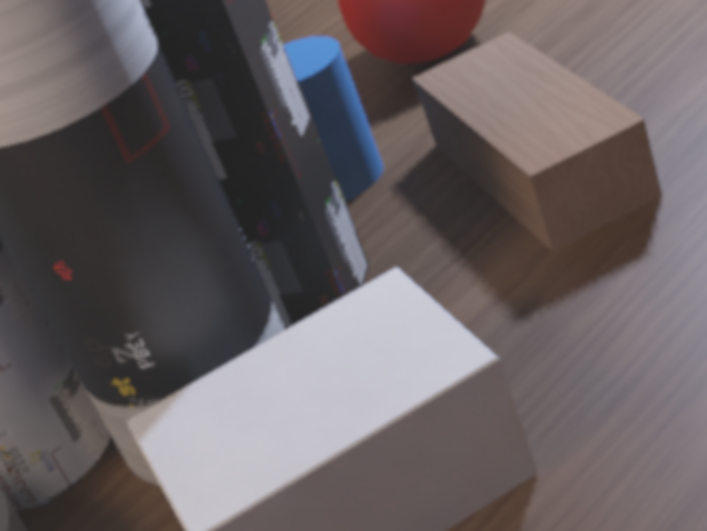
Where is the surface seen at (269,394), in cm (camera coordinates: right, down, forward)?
(-2.7, 4.1, 42.7)

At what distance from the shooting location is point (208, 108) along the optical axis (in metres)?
0.481

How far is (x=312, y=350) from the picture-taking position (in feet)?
1.439

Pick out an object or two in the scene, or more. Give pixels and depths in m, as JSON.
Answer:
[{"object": "box", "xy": [335, 451], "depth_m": 0.395}, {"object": "block", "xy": [540, 138], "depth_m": 0.527}]

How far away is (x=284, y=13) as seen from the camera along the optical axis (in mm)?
816

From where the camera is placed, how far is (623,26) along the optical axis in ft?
2.167

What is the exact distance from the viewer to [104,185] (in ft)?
1.357

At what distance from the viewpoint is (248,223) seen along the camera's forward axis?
0.510 meters

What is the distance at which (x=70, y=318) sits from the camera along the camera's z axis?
1.460 ft

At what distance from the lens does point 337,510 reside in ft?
1.321
